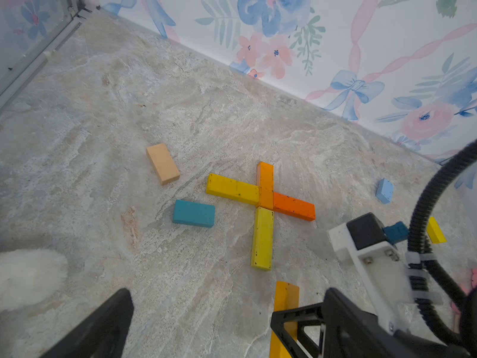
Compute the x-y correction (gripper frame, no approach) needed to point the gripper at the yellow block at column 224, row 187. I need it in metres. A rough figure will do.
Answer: left by 0.01 metres; down by 0.07 metres
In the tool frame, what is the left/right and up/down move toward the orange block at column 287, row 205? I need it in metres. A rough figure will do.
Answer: right by 0.10 metres; down by 0.11 metres
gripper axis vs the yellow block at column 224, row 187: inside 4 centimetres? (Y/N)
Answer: N
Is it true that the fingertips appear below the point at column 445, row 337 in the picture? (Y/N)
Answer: N
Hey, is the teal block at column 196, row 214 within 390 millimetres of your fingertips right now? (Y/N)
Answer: Y
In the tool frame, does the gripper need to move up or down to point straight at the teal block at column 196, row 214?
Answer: down
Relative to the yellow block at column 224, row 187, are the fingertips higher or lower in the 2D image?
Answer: lower
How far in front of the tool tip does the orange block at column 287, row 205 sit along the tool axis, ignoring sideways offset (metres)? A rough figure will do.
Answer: 0.24 metres
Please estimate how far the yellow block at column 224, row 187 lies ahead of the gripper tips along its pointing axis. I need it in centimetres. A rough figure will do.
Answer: 22 centimetres
